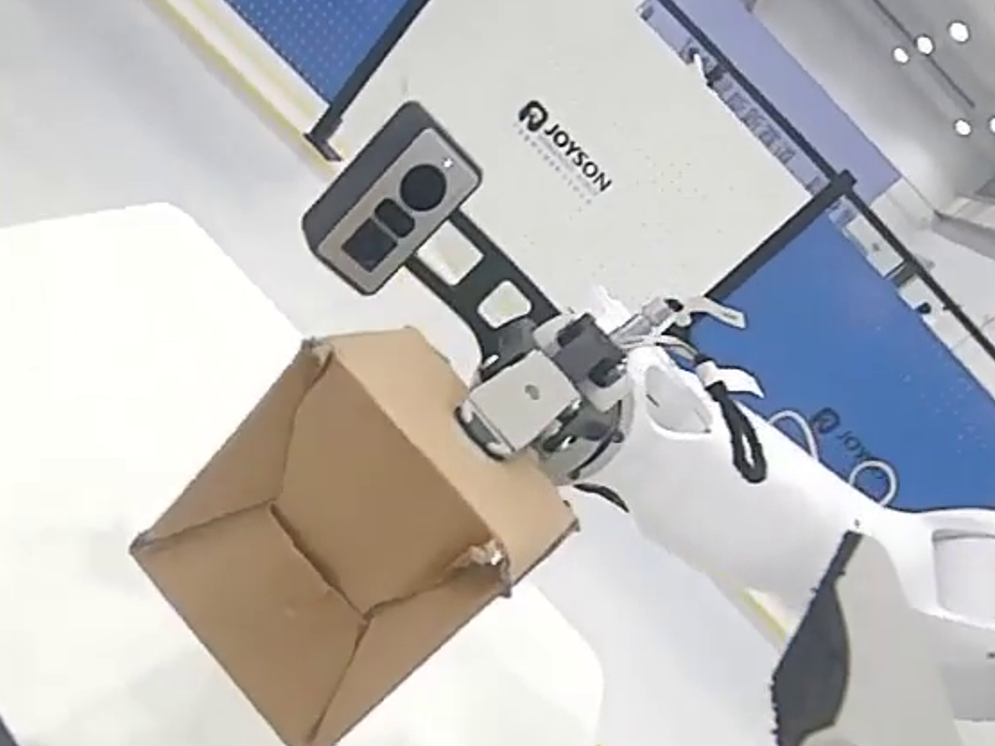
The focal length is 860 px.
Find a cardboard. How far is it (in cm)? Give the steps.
Location: (348, 528)
Edges: (246, 418), (446, 641)
Apparent size = sqrt((446 - 246)^2 + (641 - 418)^2) = 300 px
Physical size: about 7.5 cm
Distance = focal length * physical size / apparent size = 860 * 7.5 / 300 = 21.5 cm
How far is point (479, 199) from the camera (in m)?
3.067
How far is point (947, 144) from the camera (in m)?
6.229
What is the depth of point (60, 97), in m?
2.087
